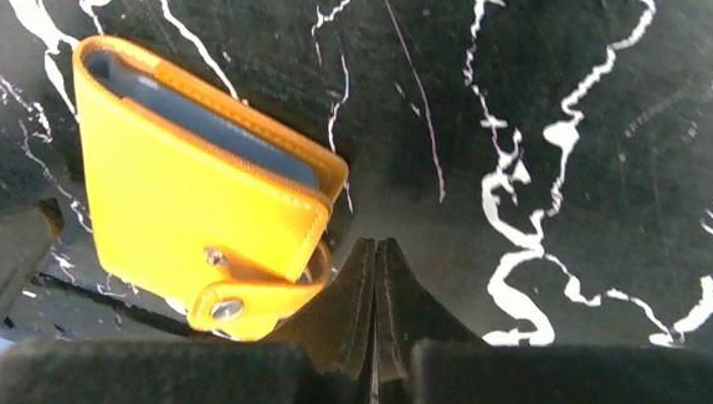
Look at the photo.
(1) Is point [670, 90] more remote from the camera than point [678, 209]?
Solution: no
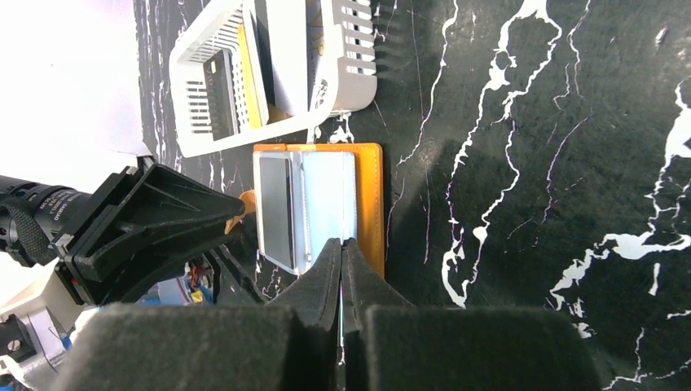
(2) Is point [359, 102] more remote from the camera than point [671, 28]?
Solution: yes
